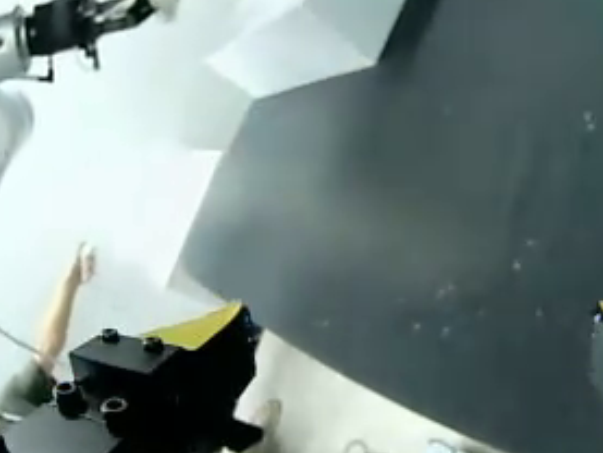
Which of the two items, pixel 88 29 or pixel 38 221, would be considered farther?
pixel 38 221

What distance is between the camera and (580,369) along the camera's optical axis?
0.831ft

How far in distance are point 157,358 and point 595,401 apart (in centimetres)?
27.2

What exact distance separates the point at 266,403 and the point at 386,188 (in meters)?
1.511

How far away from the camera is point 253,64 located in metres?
0.774

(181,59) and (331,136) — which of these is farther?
(181,59)

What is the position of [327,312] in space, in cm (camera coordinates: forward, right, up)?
(48.6, 2.5, -9.1)

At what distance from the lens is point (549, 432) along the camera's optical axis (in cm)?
25.4

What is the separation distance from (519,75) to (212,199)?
640mm

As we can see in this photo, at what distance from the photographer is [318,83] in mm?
725

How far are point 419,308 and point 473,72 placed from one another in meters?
0.256

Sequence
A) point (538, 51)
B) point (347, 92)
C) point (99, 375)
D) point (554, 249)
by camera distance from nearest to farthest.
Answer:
point (99, 375) < point (554, 249) < point (538, 51) < point (347, 92)

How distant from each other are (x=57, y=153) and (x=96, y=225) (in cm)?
28.4

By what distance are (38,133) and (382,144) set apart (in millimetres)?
1373

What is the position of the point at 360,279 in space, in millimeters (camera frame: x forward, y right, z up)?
(465, 58, -54)

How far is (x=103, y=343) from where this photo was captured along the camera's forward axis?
8.8 cm

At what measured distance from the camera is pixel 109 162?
5.101 ft

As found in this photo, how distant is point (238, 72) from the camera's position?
0.833 meters

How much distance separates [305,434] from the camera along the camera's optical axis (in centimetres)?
153.5

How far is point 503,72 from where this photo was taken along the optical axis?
0.410 meters

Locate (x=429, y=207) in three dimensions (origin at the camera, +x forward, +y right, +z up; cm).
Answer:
(42.2, 12.0, 1.7)

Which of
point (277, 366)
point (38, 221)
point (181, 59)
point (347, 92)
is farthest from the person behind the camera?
point (277, 366)
